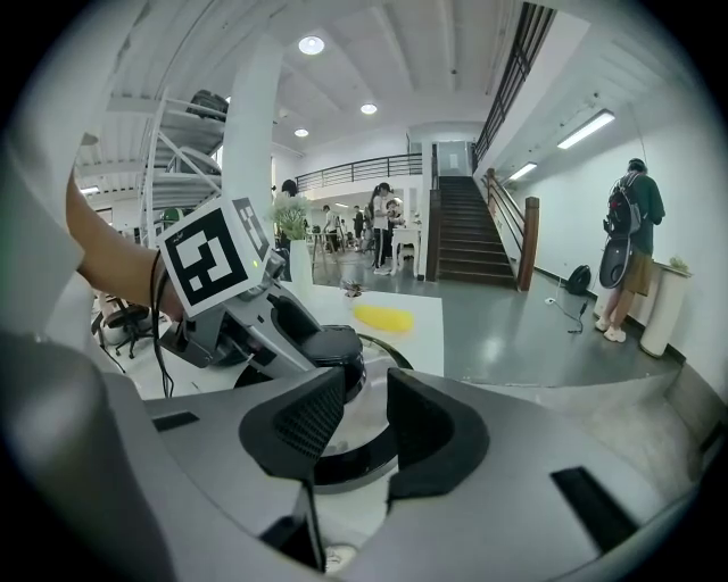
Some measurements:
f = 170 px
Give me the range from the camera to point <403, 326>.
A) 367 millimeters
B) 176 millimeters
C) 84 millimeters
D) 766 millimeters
A
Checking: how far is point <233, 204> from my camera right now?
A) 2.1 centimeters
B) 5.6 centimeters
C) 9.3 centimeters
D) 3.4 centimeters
C
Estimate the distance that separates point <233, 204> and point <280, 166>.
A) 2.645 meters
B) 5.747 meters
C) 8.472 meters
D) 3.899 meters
C
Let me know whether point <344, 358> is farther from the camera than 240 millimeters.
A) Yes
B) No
B
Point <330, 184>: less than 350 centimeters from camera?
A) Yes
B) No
B
